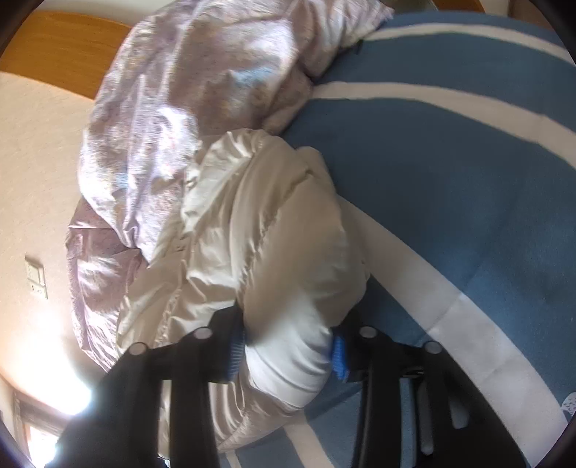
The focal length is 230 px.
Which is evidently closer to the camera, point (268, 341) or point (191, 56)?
point (268, 341)

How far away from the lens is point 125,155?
0.254 m

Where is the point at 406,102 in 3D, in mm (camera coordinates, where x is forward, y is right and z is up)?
(153, 104, 116)

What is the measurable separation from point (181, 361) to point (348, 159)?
18.9cm

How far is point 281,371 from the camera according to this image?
0.300 feet

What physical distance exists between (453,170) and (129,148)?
1.201ft

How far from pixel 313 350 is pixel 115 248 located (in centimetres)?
43.8

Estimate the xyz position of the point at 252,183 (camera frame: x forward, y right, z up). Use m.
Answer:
(0.131, -0.021, 0.030)

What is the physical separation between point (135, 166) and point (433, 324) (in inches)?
14.08

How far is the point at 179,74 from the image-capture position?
19.8cm

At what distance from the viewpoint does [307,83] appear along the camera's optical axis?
0.265m

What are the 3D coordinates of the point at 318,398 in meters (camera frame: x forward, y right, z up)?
(0.128, 0.022, -0.117)

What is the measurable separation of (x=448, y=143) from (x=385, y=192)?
6.2 centimetres

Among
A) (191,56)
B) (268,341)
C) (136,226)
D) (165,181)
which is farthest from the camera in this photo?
(136,226)

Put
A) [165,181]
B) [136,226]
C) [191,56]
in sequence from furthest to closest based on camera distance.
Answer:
[136,226] > [165,181] > [191,56]

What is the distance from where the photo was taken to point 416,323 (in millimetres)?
105

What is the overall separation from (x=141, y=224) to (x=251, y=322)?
0.996ft

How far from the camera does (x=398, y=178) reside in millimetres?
142

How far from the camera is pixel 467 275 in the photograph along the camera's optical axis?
0.090 m

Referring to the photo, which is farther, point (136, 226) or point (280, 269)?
point (136, 226)

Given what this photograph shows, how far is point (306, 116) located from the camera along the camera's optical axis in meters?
0.266

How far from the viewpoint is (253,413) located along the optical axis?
0.096m

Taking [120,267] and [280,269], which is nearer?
[280,269]
